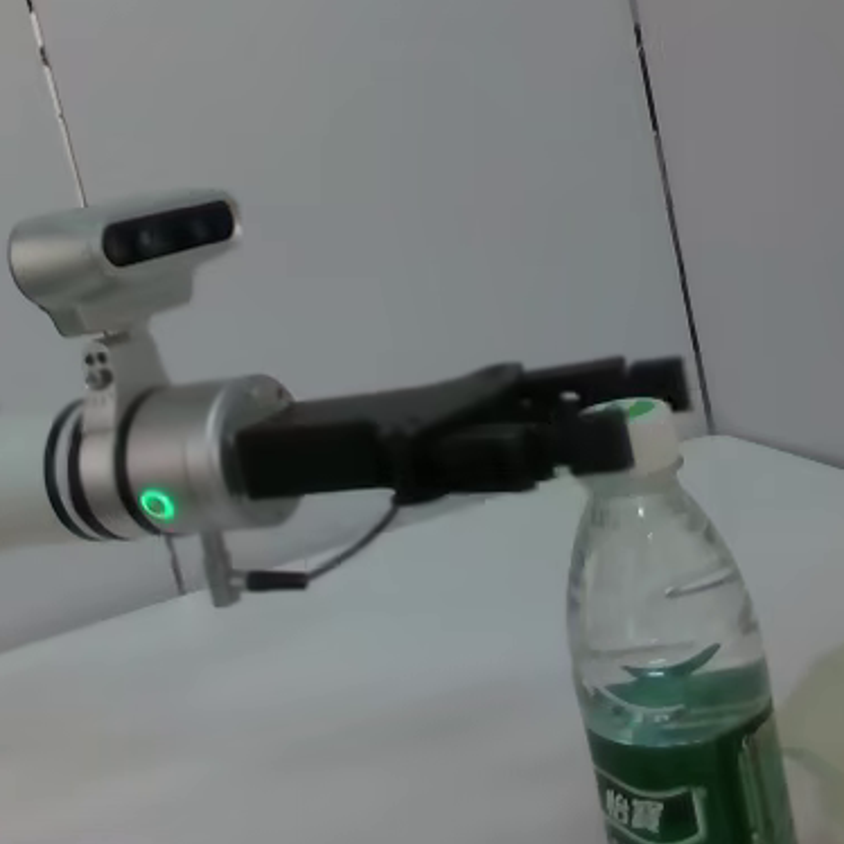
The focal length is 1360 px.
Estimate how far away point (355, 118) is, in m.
0.925
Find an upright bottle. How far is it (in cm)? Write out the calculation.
Position in the image: (671, 657)
Opposite edges: (572, 650), (757, 620)
Apparent size = sqrt((757 - 572)^2 + (650 - 620)^2) = 187 px
True size ≈ 5.7 cm
Depth = focal length * true size / apparent size = 1360 * 5.7 / 187 = 41.5 cm
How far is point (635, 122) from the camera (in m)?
0.992
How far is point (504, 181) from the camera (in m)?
0.966
